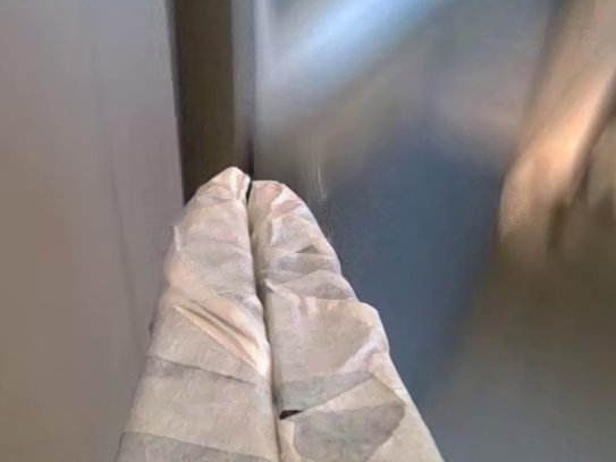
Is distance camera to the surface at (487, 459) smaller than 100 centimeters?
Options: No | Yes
No
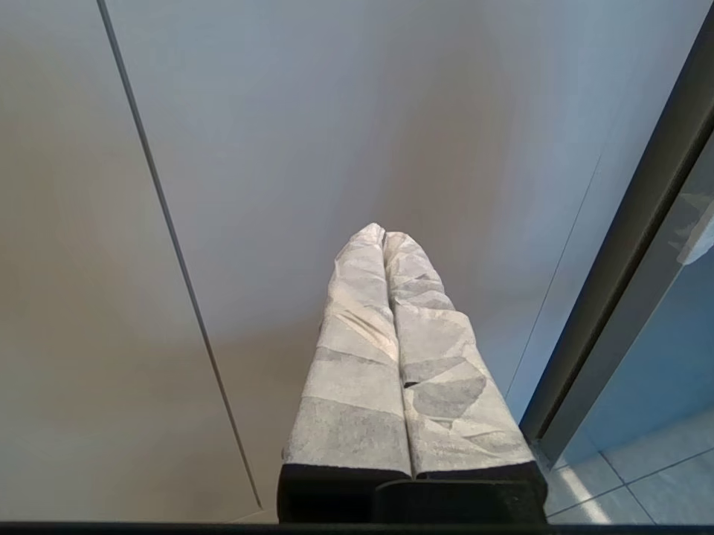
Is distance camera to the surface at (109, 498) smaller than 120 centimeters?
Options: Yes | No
Yes
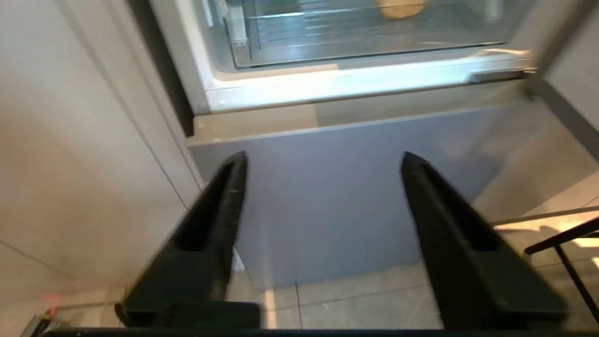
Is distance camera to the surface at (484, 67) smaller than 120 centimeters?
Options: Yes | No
Yes
